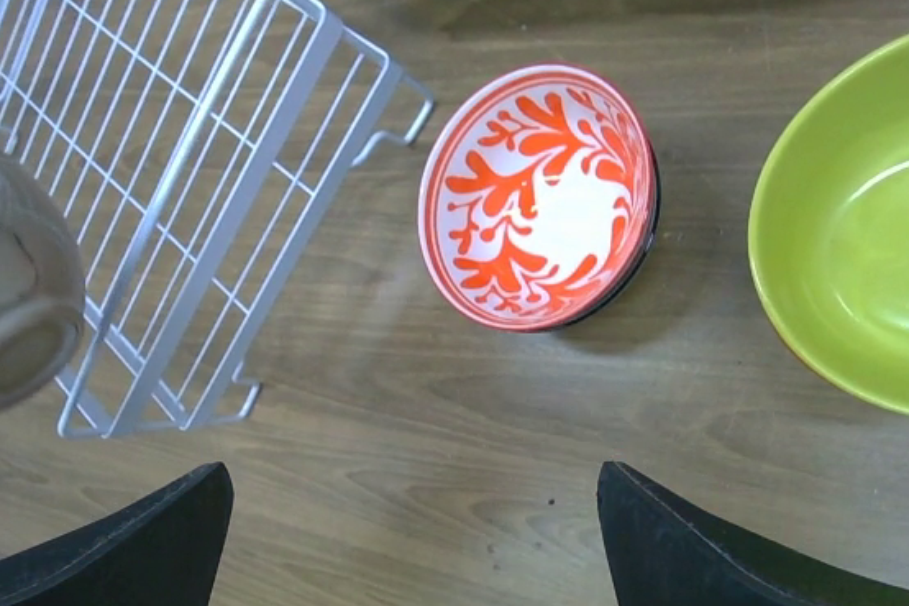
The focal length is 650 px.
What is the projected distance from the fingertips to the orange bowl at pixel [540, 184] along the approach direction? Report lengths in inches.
Moving straight along its axis, the tool tip reaches the level of the orange bowl at pixel [540, 184] after 8.1 inches.
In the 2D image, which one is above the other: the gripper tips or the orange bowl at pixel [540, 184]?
In the 2D image, the orange bowl at pixel [540, 184] is above the gripper tips.
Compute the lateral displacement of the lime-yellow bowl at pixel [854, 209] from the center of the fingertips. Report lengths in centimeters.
Laterally, the lime-yellow bowl at pixel [854, 209] lies away from the gripper tips by 15.0 centimeters right.
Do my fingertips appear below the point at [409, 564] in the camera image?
No.
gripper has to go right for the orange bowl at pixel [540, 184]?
yes
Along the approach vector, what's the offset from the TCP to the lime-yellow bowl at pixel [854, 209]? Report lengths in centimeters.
The forward offset of the lime-yellow bowl at pixel [854, 209] from the gripper's fingertips along the gripper's pointing direction is 10.7 centimeters.
